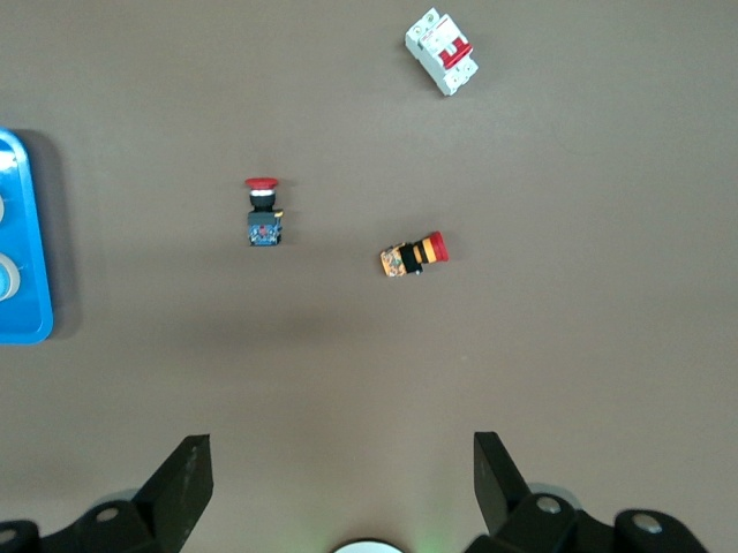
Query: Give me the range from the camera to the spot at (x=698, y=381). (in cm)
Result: From where the picture was taken, the spot at (x=698, y=381) is about 58.8 cm away.
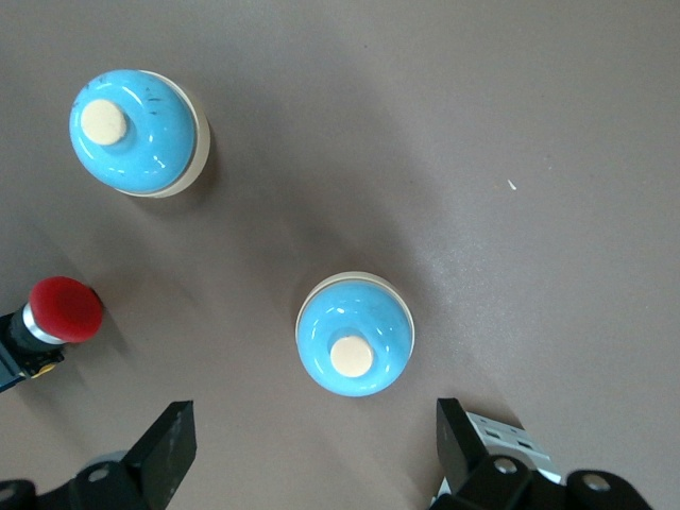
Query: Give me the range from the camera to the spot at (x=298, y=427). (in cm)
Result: From where the picture was taken, the spot at (x=298, y=427) is about 23.9 cm away.
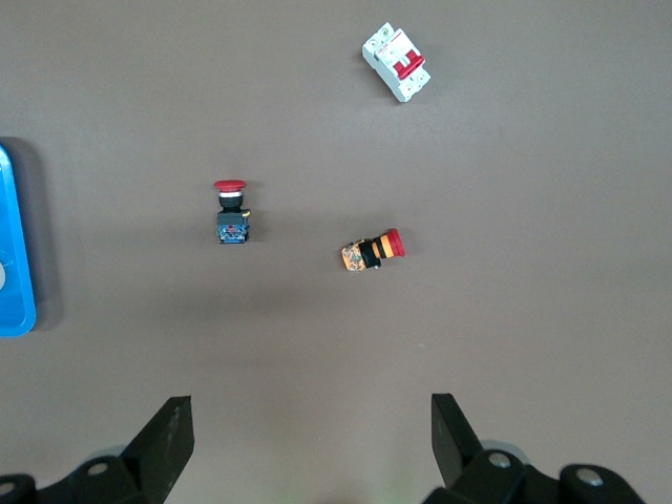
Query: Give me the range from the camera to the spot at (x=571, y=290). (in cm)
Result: From where the picture was taken, the spot at (x=571, y=290) is about 55.1 cm away.
